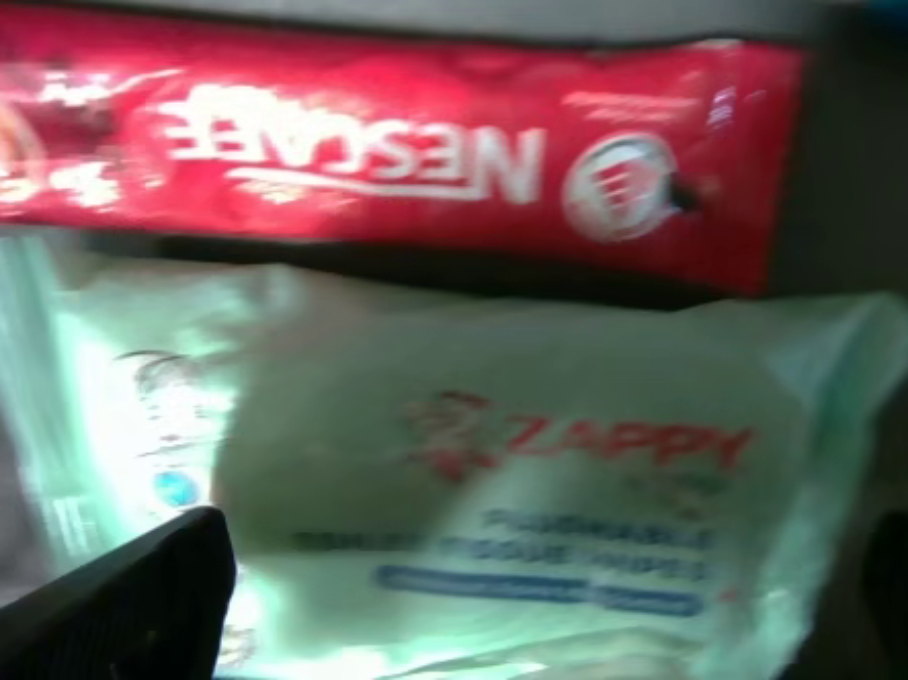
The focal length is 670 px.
**what correction lines the end effector up with the packet at (531, 484)? horizontal and vertical**
left 0.1cm; up 1.0cm

